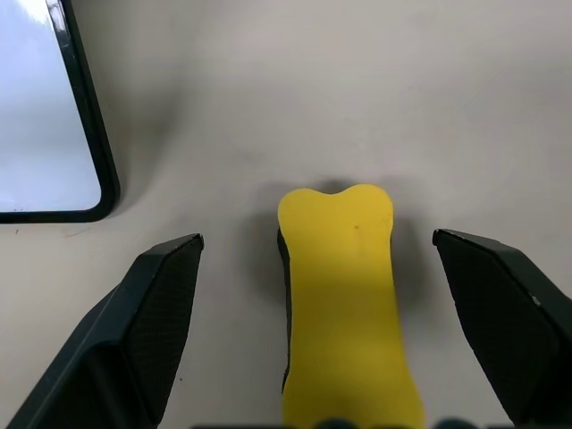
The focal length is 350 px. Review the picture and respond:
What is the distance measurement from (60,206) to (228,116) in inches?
2.39

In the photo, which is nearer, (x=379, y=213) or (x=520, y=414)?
(x=520, y=414)

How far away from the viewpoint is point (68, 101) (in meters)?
0.094

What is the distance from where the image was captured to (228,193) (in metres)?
0.115

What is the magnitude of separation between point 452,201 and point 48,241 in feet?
0.435

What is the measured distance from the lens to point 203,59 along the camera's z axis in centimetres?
11.5

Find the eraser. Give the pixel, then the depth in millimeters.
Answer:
(344, 305), 93 millimeters

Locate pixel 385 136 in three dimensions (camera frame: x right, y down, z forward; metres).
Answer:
(0.034, -0.026, 0.115)

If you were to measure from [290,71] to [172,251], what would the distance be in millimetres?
71

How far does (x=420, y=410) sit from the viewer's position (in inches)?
3.37

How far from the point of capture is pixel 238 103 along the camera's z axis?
116 mm

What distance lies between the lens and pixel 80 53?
90 mm

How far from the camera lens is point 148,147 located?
116 mm

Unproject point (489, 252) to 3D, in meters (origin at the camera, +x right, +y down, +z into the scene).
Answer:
(0.046, 0.008, 0.077)

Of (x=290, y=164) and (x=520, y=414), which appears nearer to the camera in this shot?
(x=520, y=414)

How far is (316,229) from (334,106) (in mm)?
45

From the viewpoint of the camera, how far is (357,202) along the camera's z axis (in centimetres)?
9.7
